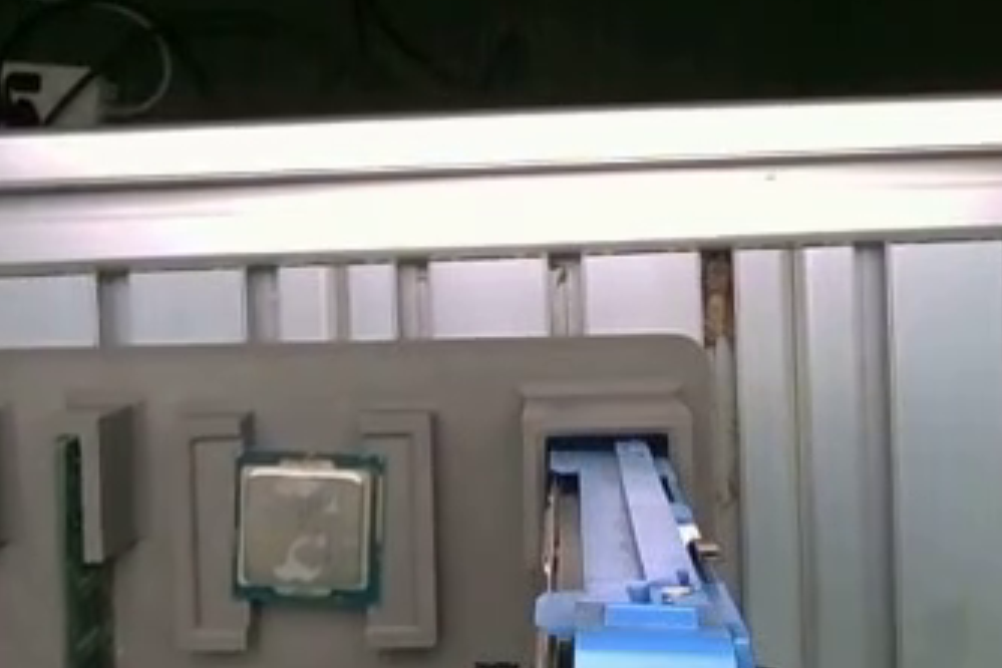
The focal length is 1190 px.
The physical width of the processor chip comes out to 1.4 inches.
